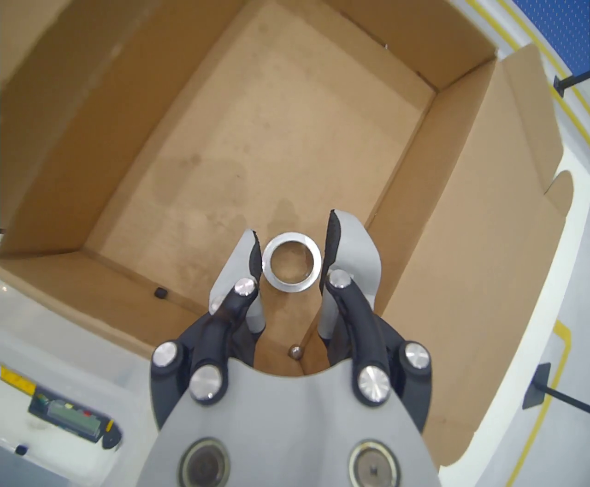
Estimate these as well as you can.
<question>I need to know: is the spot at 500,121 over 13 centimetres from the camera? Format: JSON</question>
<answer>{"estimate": true}</answer>
